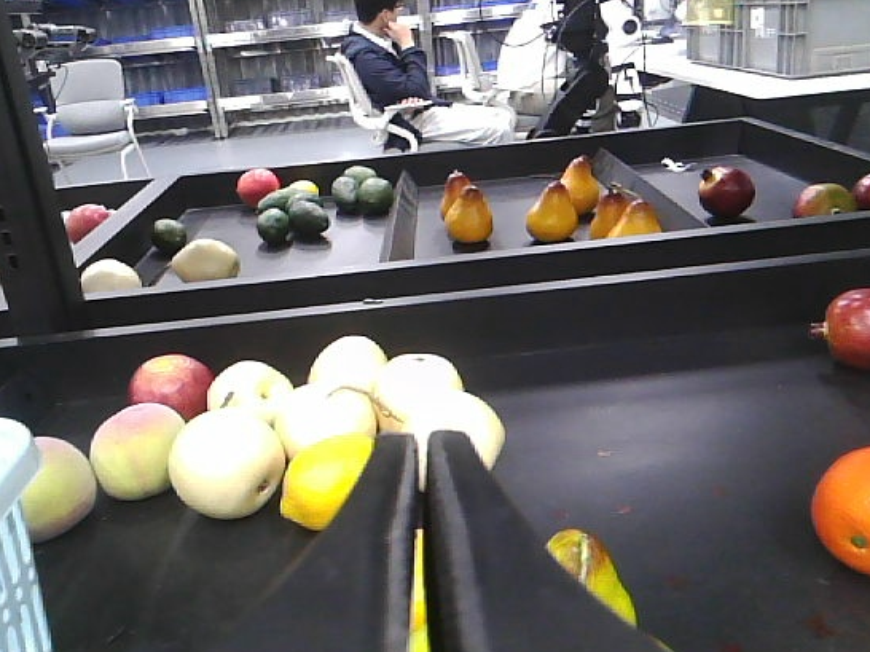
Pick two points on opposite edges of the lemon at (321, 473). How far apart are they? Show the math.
True size: about 7.1 cm
Endpoints: (295, 522), (343, 434)
Size in pixels = sqrt((343 - 295)^2 + (522 - 434)^2) = 100 px
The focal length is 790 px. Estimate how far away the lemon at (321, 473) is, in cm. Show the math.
Depth = focal length * true size / size in pixels = 790 * 7.1 / 100 = 56.1 cm
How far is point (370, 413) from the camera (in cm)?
64.5
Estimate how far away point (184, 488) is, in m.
0.591
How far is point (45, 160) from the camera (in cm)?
85.7
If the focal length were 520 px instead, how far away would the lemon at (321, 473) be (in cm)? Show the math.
Depth = focal length * true size / size in pixels = 520 * 7.1 / 100 = 36.9 cm
